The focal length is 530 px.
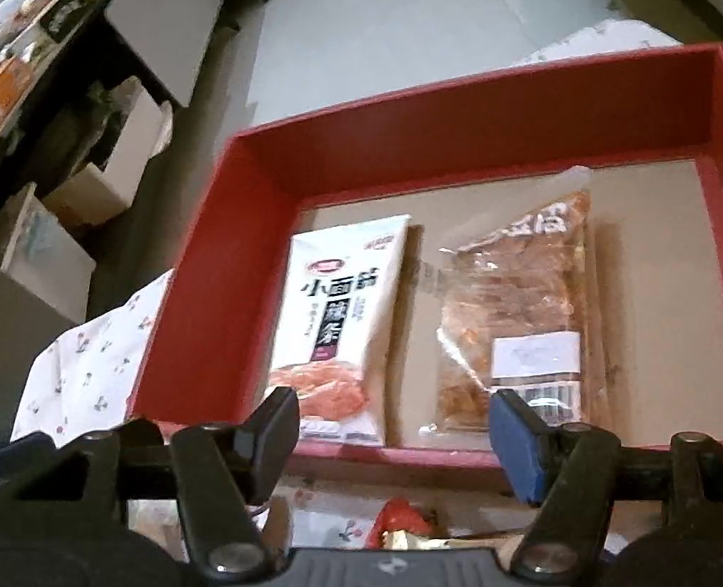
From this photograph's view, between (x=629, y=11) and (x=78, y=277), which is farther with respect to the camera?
(x=78, y=277)

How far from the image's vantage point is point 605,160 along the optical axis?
268 mm

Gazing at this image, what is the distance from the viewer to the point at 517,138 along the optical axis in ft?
0.897

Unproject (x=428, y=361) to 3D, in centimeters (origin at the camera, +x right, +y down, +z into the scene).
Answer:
(3.2, 3.3, 25.7)

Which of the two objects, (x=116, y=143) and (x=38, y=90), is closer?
(x=38, y=90)

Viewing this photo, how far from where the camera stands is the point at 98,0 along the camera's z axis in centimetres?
74.8

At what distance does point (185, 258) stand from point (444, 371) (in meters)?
0.149

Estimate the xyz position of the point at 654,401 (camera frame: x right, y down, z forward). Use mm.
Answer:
(122, 46, 197)

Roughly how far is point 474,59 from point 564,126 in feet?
2.206

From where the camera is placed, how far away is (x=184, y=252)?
10.84 inches

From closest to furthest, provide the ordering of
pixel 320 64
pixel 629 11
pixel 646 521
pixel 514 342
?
pixel 646 521 < pixel 514 342 < pixel 629 11 < pixel 320 64

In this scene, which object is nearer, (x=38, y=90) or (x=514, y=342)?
(x=514, y=342)

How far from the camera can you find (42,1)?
837mm

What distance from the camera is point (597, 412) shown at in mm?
187

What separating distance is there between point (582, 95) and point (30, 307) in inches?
22.87

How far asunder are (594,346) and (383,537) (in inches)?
4.59

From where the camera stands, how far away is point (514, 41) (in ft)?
2.713

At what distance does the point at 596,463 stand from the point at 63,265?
29.56 inches

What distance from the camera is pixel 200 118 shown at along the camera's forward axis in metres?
1.162

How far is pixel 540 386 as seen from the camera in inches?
7.67

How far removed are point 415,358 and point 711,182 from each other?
18.2 cm

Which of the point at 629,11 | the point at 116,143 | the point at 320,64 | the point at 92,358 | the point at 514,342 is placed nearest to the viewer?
the point at 514,342

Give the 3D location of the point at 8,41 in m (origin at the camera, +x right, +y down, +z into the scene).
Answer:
(-0.702, -0.484, 0.790)
